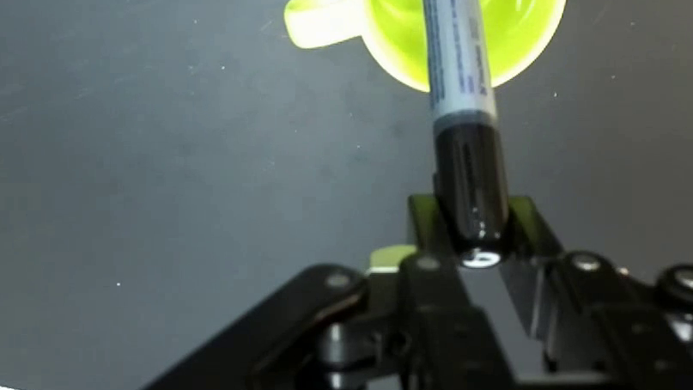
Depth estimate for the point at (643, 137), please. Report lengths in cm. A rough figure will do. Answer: Roughly 39 cm from the viewpoint.
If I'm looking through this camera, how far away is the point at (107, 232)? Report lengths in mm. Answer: About 430 mm.
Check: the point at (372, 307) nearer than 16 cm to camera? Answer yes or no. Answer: yes
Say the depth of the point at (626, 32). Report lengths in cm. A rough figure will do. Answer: I'd say 35 cm.
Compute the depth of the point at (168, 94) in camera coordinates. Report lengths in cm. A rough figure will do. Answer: Looks like 38 cm.
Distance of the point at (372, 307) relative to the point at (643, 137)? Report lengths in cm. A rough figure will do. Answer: Close to 32 cm.
